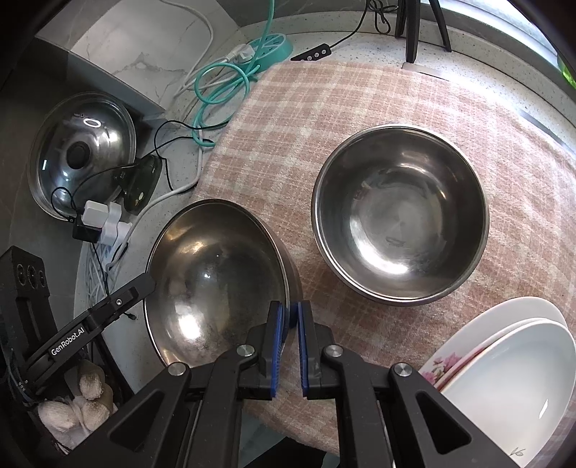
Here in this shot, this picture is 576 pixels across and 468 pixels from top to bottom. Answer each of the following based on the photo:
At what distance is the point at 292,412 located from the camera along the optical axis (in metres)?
0.173

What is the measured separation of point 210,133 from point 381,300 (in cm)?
35.6

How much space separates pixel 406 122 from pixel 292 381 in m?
0.269

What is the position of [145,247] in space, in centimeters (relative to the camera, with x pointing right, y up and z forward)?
(-25.9, 0.4, 34.2)

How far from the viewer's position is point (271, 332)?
3.58 inches

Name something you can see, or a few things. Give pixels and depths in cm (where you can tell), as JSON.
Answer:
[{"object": "cloth", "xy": [324, 108], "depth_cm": 20.4}, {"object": "pot lid", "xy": [82, 151]}]

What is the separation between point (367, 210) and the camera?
0.154m

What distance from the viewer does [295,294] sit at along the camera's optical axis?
0.128 meters

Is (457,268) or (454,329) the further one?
(454,329)

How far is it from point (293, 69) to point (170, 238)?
0.887 ft

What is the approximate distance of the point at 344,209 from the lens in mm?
150

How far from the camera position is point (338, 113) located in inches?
7.76

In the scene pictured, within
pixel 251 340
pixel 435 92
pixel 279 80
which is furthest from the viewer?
pixel 279 80

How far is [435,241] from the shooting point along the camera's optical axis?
132mm

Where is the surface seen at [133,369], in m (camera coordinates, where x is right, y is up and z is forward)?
(-0.328, -0.249, 0.330)

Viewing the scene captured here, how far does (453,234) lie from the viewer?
0.119m

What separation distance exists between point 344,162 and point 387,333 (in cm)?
13.2

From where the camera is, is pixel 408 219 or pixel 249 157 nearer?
pixel 408 219
